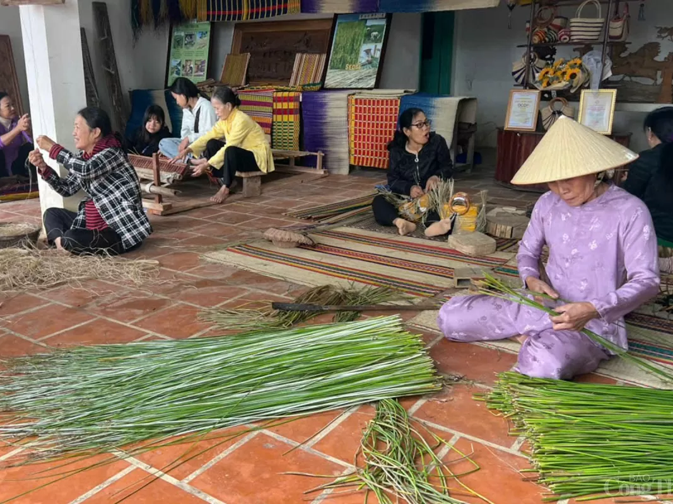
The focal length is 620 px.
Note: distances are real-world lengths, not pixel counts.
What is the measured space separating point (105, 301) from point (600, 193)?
2327mm

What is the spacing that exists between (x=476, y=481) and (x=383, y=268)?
2.01m

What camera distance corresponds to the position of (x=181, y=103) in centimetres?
602

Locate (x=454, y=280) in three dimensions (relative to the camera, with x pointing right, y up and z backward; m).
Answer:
(0.64, -0.15, -3.33)

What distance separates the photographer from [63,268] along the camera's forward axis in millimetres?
3550

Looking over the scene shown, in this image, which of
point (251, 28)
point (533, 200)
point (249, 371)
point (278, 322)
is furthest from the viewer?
point (251, 28)

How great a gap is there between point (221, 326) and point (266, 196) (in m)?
3.26

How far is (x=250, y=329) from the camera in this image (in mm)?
2623

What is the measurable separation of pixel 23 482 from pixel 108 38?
7.63 metres

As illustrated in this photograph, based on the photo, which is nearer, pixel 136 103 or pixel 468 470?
pixel 468 470

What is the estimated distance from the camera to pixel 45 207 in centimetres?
432

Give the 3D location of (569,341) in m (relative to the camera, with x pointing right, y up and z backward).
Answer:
(0.80, -0.31, -2.12)

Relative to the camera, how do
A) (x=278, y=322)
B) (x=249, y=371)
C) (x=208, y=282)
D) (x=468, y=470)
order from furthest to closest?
(x=208, y=282) > (x=278, y=322) > (x=249, y=371) > (x=468, y=470)

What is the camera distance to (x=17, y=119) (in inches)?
260

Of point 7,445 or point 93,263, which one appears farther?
point 93,263

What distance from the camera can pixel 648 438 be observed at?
163 centimetres

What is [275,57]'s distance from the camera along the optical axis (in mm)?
7914

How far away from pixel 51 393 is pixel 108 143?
218 cm

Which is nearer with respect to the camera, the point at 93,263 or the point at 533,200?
the point at 93,263

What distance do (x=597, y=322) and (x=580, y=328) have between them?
0.23 meters

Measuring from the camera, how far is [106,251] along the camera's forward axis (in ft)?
12.7

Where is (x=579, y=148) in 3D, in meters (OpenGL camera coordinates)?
(0.80, 0.34, -2.02)

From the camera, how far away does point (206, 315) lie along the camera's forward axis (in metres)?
2.85
